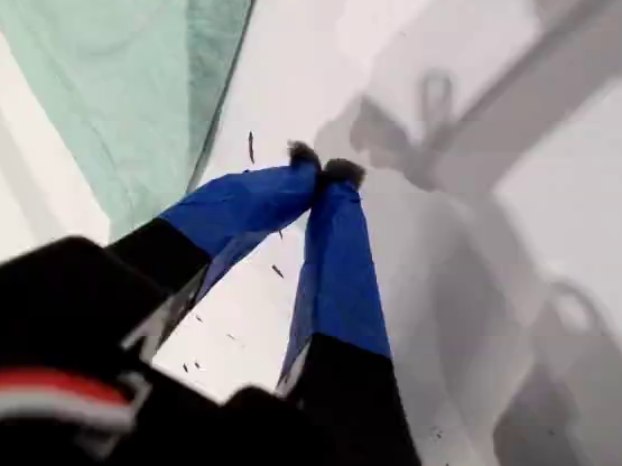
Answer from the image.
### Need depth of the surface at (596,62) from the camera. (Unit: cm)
around 11.1 cm

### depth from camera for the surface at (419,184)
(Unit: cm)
around 14.4 cm

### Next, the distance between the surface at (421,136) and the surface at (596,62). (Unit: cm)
around 4.2 cm

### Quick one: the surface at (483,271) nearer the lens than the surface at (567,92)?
no

